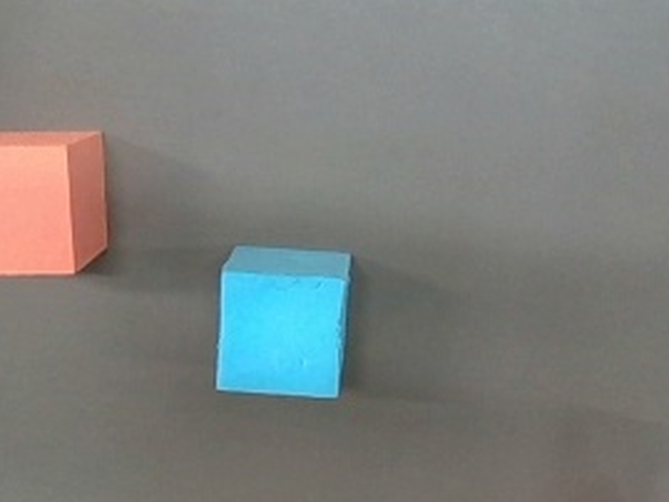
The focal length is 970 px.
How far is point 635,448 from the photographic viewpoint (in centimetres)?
53.1

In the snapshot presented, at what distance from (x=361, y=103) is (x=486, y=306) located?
0.127 metres

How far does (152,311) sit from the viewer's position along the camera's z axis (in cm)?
52.5

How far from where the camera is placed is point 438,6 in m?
0.482

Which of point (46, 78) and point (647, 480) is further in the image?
point (647, 480)

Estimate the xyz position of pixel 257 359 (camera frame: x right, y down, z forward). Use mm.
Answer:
(-37, 52, 463)

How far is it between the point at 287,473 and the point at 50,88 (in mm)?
245

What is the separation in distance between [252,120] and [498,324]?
0.557 ft

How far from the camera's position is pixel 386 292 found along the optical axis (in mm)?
516

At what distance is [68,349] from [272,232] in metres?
0.132

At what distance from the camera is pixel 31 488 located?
0.551 m

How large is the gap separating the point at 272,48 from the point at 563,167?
0.162 metres

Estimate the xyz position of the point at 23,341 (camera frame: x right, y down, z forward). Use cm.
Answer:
(-17.1, 5.0, 53.1)

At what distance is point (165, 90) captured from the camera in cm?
49.7

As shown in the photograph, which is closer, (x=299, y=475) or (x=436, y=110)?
(x=436, y=110)

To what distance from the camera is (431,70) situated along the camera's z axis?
1.604ft

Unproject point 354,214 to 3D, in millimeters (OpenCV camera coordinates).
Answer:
(10, -19, 507)

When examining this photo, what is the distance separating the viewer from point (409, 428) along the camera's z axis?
0.533m

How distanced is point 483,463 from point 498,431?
21mm

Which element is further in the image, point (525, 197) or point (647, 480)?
point (647, 480)

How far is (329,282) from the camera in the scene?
0.455 m
